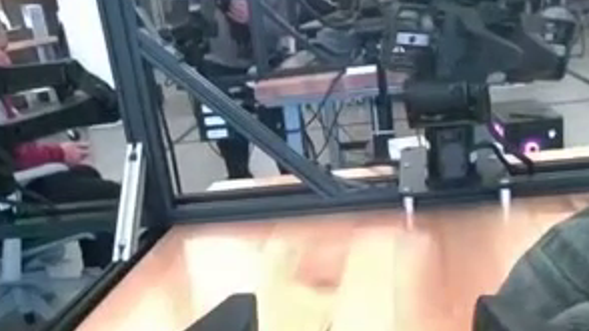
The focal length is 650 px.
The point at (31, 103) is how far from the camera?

105.6 cm.

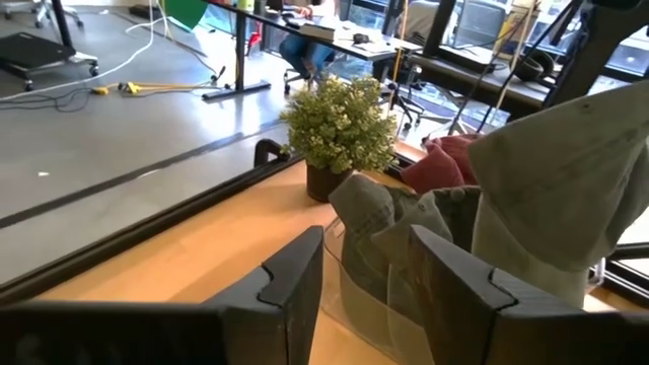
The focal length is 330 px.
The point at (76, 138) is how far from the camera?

221.9 cm.

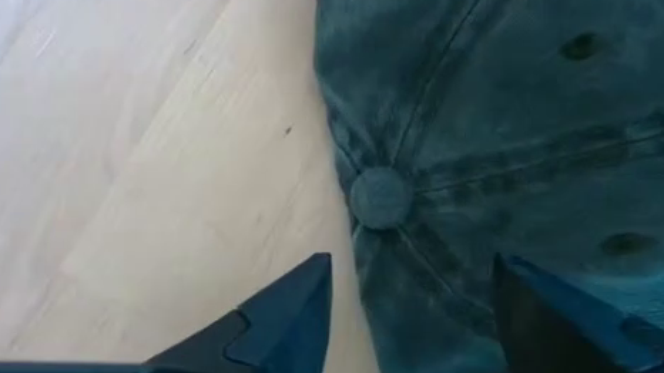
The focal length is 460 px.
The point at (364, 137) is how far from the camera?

13.5 cm.

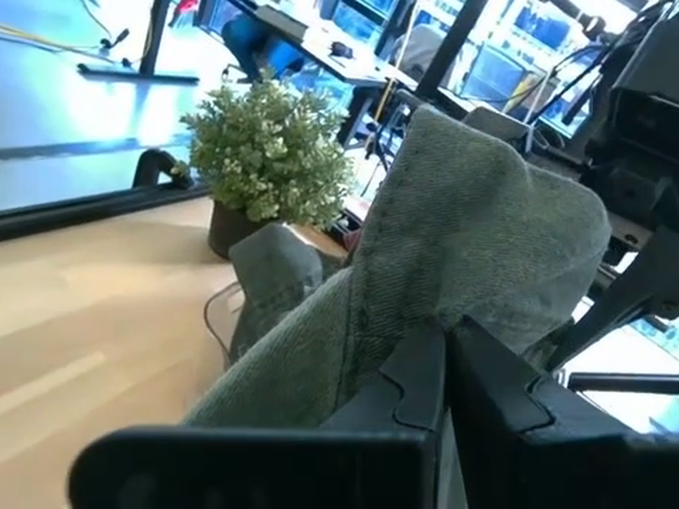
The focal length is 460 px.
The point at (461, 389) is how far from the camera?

7.9 cm.

